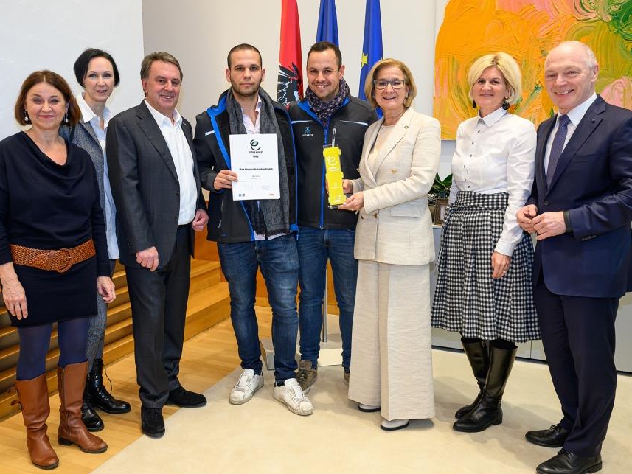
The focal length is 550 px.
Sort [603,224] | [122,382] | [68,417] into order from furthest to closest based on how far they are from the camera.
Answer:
[122,382] → [68,417] → [603,224]

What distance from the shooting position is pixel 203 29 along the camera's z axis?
484 cm

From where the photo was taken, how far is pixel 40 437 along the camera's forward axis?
7.61 ft

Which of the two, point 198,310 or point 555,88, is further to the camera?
point 198,310

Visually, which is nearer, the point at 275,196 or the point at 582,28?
the point at 275,196

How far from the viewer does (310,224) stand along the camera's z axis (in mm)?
2820

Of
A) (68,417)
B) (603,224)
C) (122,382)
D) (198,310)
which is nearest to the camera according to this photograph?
(603,224)

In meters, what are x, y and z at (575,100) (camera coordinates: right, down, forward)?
(0.98, -0.52, 2.06)

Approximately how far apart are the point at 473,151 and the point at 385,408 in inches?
48.8

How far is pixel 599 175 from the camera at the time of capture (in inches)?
78.8

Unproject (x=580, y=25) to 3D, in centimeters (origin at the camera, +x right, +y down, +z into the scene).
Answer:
(171, -137, 351)

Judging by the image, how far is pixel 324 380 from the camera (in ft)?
10.5

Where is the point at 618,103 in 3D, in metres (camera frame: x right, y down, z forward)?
(1.94, -0.86, 3.49)

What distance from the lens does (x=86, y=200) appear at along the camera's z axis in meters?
2.25

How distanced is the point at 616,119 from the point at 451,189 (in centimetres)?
77

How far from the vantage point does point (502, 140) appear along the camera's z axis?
2289mm

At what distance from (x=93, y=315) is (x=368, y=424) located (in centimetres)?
136

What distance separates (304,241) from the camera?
2.87 metres

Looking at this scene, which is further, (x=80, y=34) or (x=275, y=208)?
(x=80, y=34)

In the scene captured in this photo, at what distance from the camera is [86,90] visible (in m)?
2.56

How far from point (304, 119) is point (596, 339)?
1663mm

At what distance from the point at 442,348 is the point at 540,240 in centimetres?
174

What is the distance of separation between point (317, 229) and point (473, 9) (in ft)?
6.88
